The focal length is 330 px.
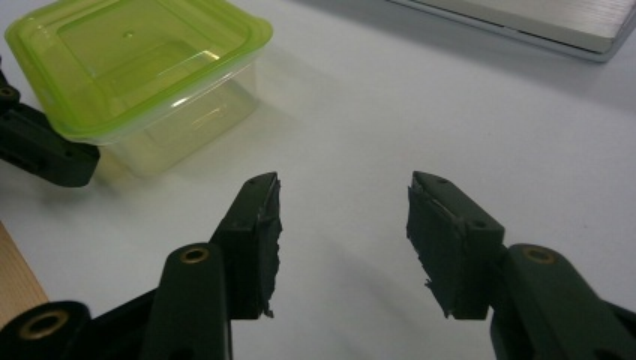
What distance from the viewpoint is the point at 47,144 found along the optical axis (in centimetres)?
15.2

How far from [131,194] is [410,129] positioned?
0.536 ft

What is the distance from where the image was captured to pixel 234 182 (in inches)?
7.11

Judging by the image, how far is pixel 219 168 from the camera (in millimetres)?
187

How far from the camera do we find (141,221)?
0.172 m

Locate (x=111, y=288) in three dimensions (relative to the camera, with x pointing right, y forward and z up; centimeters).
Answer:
(-9.7, 15.3, -5.1)

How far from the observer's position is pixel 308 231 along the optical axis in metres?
0.159

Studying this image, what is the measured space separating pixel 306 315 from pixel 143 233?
0.096m

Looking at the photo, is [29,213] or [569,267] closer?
[569,267]

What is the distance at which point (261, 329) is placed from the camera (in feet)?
0.446

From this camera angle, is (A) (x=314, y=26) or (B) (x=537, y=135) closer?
(B) (x=537, y=135)

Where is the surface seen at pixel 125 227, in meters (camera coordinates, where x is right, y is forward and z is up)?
(-0.102, 0.171, -0.025)

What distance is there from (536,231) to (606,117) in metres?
0.090

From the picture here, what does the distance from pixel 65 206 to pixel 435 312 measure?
201mm

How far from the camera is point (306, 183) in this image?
0.175 meters

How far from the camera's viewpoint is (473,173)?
169 millimetres

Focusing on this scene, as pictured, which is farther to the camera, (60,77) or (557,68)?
(557,68)

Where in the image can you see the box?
[141, 68]
